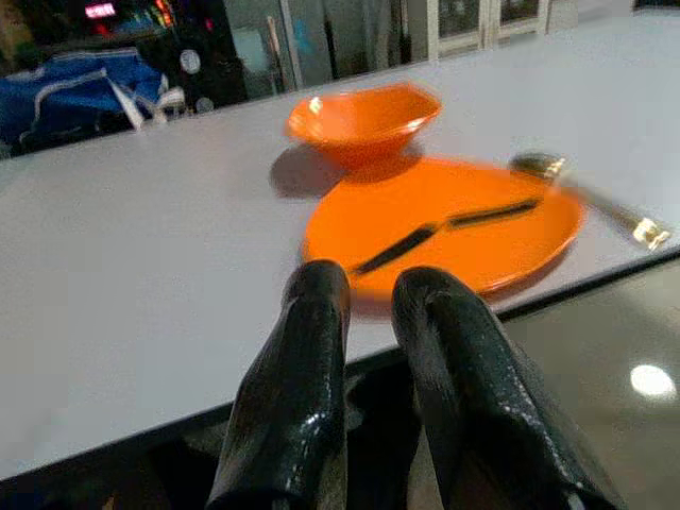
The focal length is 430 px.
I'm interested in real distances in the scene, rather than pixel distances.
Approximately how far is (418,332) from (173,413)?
0.221 m

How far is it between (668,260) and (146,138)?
31.32 inches

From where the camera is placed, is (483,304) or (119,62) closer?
(483,304)

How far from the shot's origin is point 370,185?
43.7 cm

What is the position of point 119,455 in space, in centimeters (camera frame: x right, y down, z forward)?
(-12.7, 11.9, 24.8)

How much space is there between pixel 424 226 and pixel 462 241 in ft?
0.128

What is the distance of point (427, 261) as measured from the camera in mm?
324

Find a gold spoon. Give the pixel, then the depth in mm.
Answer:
[591, 193], 381 mm

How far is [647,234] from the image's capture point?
0.322 metres

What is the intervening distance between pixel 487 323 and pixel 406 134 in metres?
0.407

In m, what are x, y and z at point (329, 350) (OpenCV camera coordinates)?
(-0.002, 0.015, 0.066)

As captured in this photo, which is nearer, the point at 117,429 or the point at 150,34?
the point at 117,429

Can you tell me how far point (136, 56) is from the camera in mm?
859

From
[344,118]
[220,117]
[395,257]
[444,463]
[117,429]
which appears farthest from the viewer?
[220,117]

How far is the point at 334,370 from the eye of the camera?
0.210 feet

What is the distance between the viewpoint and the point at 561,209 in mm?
347

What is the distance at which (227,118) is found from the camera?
0.825 metres

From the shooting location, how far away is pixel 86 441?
9.61 inches

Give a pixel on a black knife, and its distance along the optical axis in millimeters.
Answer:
[406, 243], 348 millimeters
